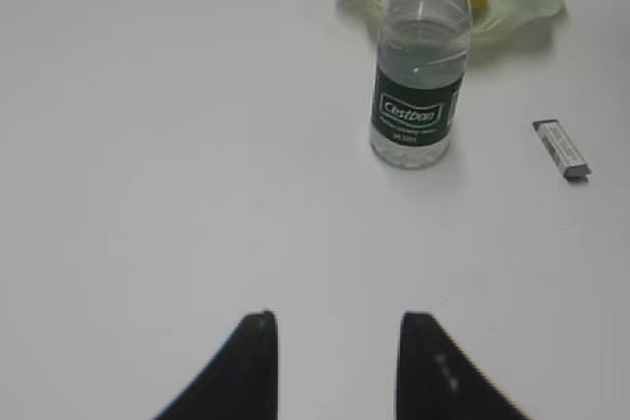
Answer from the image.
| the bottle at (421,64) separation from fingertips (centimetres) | 31.3 |
